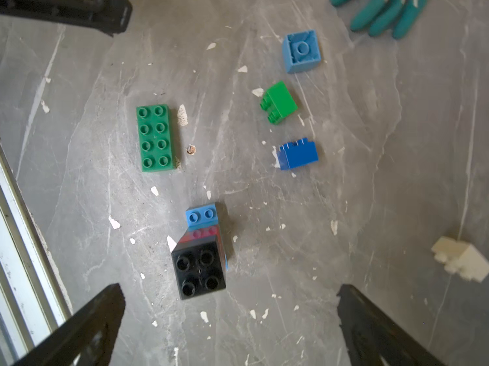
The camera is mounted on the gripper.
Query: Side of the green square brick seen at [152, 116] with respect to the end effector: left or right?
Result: left
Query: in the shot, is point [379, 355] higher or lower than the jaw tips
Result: Lower
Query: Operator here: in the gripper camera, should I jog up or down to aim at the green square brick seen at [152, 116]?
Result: up
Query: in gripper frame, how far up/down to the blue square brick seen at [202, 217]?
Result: Down 5.4 centimeters
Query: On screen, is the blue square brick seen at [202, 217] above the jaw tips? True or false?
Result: True
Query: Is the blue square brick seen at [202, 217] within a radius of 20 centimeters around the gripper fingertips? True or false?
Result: True
